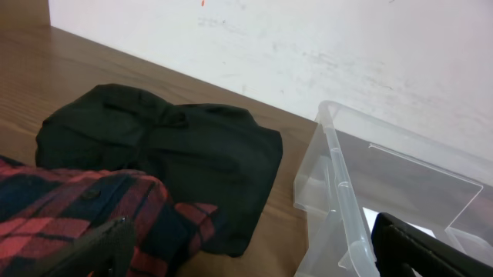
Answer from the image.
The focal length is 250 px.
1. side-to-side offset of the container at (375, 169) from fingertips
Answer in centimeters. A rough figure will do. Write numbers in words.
Right twenty centimetres.
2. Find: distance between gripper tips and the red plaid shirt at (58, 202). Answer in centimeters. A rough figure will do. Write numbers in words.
Fifteen centimetres.
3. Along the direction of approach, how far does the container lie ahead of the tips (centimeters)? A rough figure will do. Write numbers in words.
Twenty-seven centimetres.
